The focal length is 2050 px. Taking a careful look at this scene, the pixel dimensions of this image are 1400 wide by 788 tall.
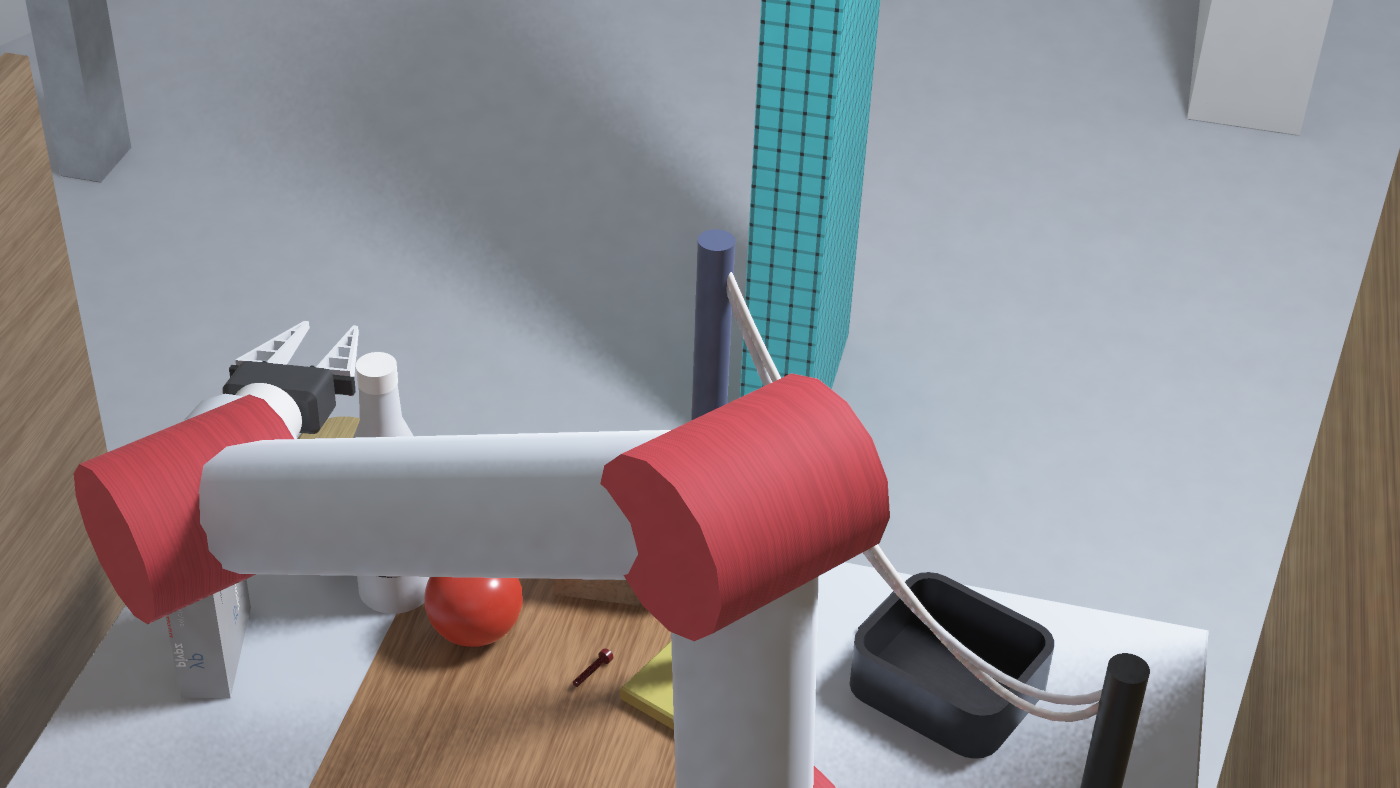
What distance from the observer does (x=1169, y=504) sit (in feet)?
9.926

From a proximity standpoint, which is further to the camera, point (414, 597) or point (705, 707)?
point (414, 597)

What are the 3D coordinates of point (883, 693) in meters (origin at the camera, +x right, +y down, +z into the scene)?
(0.140, 0.229, 1.566)

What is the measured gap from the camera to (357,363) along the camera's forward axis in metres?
1.523

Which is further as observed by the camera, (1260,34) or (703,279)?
(1260,34)

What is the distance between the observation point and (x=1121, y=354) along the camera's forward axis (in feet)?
10.844

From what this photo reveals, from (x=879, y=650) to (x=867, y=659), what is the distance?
6.4 cm

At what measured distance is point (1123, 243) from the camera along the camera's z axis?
355.1 centimetres

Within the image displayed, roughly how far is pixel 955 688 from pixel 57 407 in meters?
0.793

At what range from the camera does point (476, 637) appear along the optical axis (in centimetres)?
158.6

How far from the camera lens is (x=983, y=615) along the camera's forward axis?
161.6cm

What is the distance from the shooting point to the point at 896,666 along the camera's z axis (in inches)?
63.51

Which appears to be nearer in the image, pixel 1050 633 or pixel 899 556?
pixel 1050 633

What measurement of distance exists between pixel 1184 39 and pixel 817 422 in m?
3.283

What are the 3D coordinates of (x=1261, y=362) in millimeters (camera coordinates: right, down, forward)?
(904, -51, 3300)

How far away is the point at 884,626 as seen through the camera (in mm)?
1606

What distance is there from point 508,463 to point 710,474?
141 mm
